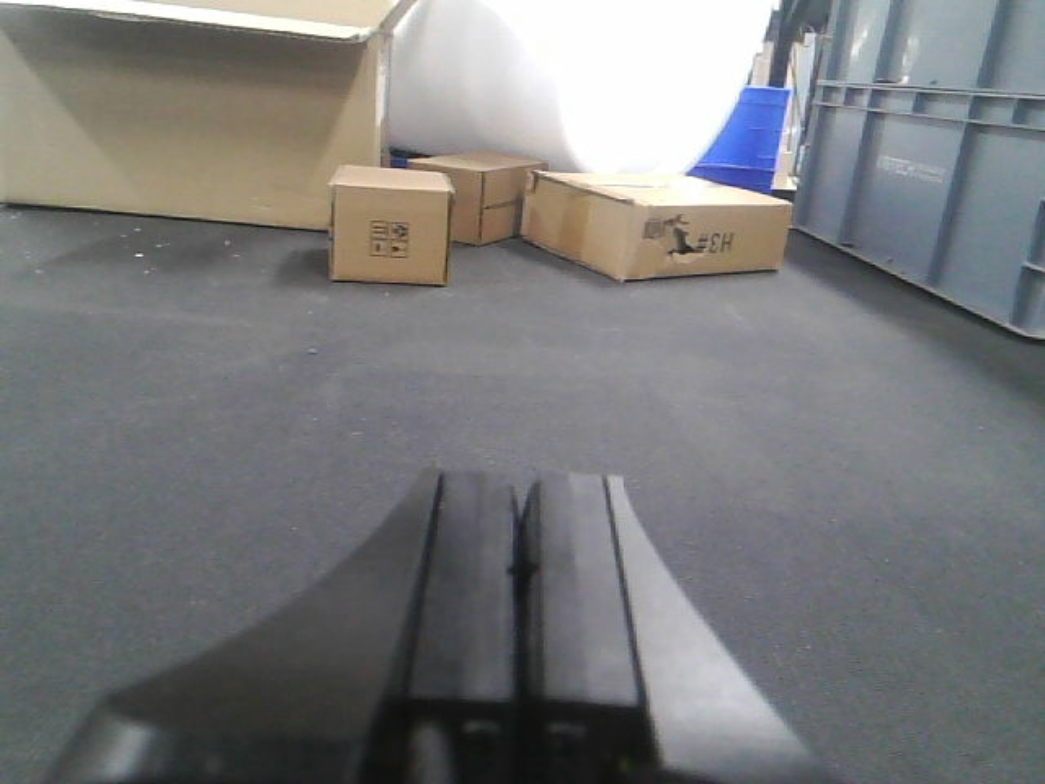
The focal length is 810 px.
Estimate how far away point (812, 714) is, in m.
0.30
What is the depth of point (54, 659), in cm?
29.4
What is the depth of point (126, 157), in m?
0.95
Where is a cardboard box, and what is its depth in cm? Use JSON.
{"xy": [632, 227], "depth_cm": 86.4}
